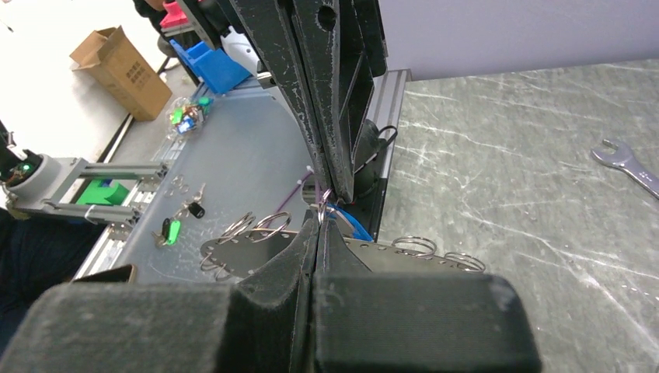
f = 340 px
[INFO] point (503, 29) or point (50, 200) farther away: point (50, 200)
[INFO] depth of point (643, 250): 394 millimeters
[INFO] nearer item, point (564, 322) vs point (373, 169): point (564, 322)
